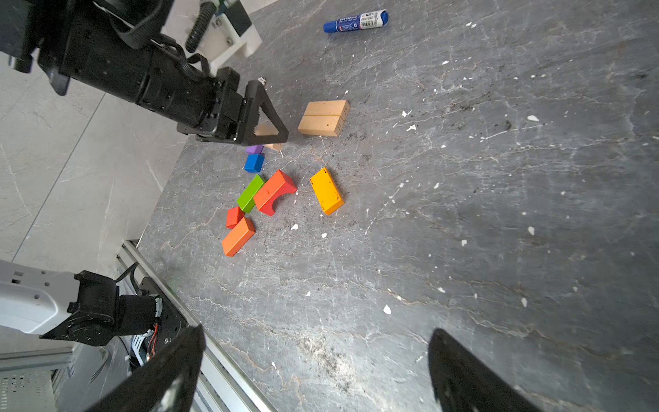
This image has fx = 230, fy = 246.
Question: Would a leftward sideways sweep of the gripper, in the camera's view, be the direction that could clip the red arched block seen at (280, 185)?
Answer: Yes.

Question: Is nudging the small red cube seen at (234, 216) to the left in the camera frame the way to close the gap between it and the gripper?
Answer: No.

